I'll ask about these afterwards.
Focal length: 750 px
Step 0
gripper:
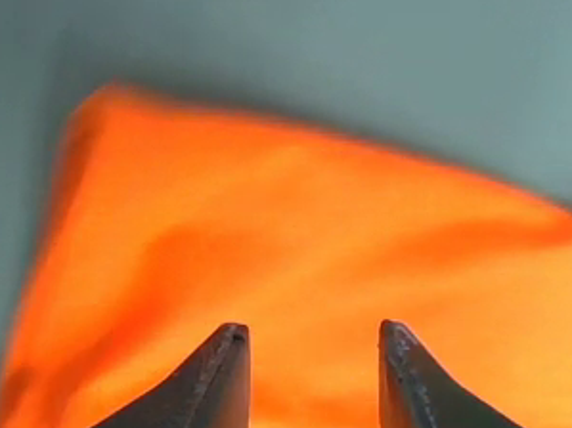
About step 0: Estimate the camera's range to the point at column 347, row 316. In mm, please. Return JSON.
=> {"value_mm": 259}
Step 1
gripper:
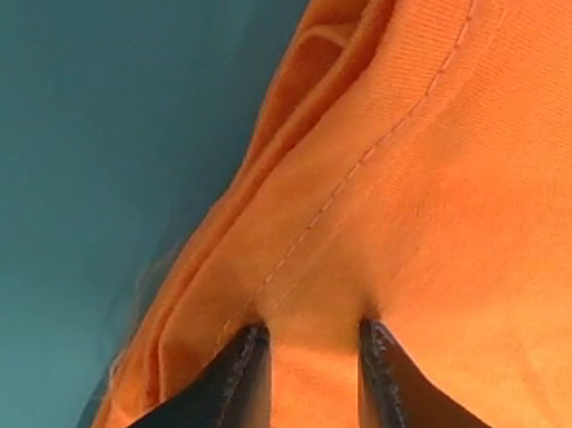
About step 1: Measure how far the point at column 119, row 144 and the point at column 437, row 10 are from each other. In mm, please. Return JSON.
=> {"value_mm": 56}
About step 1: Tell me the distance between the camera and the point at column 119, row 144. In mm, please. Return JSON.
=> {"value_mm": 126}
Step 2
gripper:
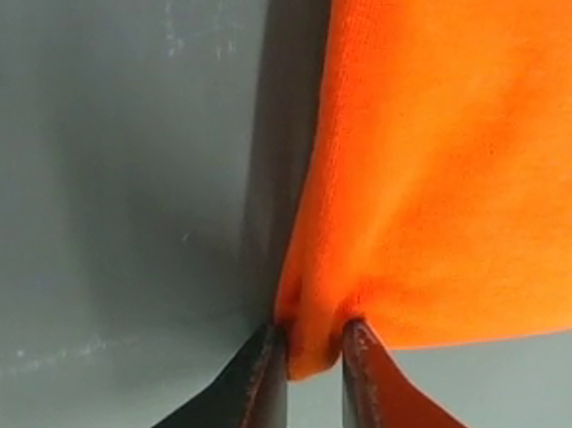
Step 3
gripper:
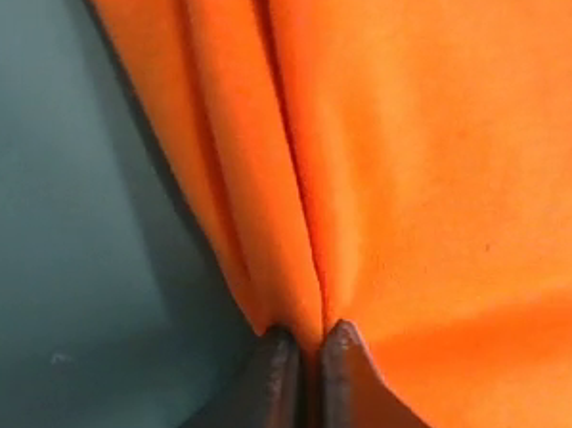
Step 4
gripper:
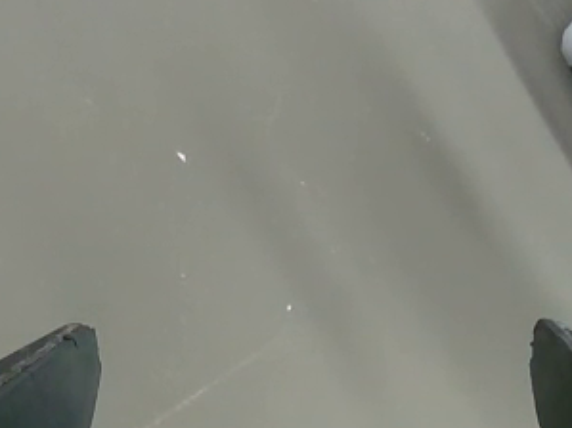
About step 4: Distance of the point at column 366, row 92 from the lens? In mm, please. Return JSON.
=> {"value_mm": 513}
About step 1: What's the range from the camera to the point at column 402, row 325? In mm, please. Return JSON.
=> {"value_mm": 149}
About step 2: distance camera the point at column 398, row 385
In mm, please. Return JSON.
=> {"value_mm": 106}
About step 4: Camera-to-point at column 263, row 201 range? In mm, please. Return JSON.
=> {"value_mm": 449}
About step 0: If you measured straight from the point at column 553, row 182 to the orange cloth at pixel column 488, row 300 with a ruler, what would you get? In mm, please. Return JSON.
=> {"value_mm": 51}
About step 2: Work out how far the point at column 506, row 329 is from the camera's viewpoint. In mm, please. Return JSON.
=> {"value_mm": 182}
